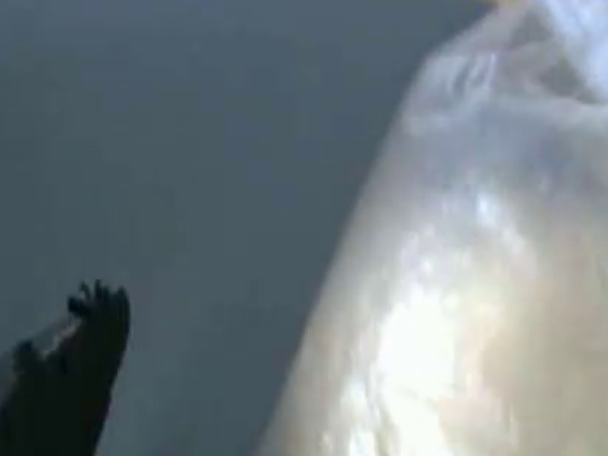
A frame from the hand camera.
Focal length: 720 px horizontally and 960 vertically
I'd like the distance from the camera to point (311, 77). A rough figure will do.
From the viewpoint of this photo, point (311, 77) is 8 inches away.
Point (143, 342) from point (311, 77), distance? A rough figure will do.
The distance of point (143, 342) from point (311, 77) is about 3 inches.
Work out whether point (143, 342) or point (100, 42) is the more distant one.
Of point (143, 342) and point (100, 42), the more distant from the viewpoint is point (100, 42).
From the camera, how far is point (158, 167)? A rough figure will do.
The depth of point (158, 167) is 8 inches.
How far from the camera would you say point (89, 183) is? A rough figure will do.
As far as I can tell, point (89, 183) is 8 inches from the camera.
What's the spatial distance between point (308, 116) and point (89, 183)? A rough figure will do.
The actual distance between point (308, 116) and point (89, 183) is close to 2 inches.
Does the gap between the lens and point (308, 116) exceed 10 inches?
No
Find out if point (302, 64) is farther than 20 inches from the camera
No
